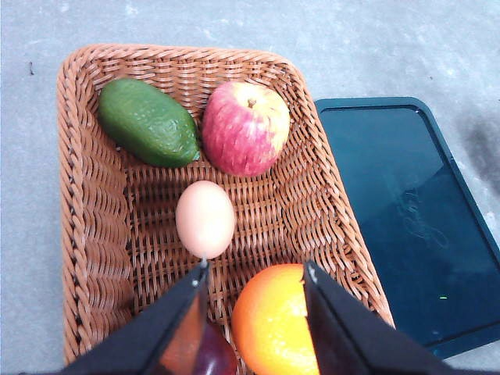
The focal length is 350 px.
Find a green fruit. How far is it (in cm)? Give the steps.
Pixel: (139, 116)
Endpoints: (131, 153), (169, 96)
Size in the image = √((169 - 131)² + (153 - 96)²) = 69 px
Real size ≈ 5.3 cm
Depth = focal length · real size / size in the image = 350 · 5.3 / 69 = 26.9 cm
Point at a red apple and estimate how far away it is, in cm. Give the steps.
Pixel: (245, 126)
Endpoints: (236, 174), (254, 84)
Size in the image = √((254 - 236)² + (174 - 84)²) = 92 px
Real size ≈ 7.4 cm
Depth = focal length · real size / size in the image = 350 · 7.4 / 92 = 28.2 cm
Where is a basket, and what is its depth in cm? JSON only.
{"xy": [123, 253], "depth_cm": 25.7}
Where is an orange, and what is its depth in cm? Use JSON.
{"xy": [271, 335], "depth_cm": 21.3}
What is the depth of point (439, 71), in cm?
49.2
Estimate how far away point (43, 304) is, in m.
0.25
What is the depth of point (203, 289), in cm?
11.2
